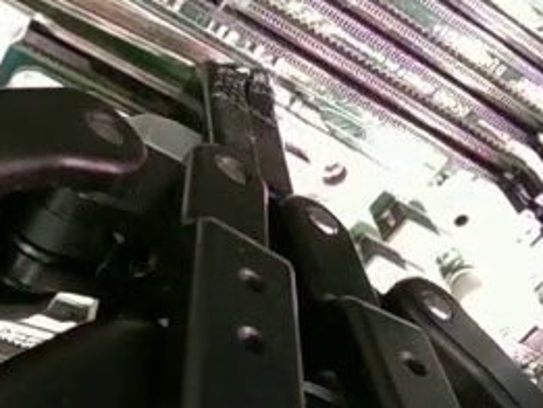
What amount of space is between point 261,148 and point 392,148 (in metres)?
0.036

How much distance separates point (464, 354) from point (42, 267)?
0.062 meters

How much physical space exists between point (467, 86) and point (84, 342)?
103mm

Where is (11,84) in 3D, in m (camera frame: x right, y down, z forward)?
(-0.045, -0.021, 0.141)

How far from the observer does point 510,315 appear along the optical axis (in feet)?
0.665

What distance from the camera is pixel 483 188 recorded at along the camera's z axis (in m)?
0.181

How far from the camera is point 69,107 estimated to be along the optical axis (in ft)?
0.385

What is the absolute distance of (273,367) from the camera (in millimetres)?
86

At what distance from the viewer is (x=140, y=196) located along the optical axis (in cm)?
11.7

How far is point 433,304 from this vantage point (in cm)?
13.2

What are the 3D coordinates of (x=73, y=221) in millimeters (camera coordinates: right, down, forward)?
(-27, 2, 110)

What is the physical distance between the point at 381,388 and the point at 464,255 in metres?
0.099

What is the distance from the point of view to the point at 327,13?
15.1 cm

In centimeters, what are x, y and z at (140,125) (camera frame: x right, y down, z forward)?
(-2.3, -1.3, 14.1)

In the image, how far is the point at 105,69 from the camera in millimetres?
147

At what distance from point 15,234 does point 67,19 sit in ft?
0.157

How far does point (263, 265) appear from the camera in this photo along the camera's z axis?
10.3 centimetres
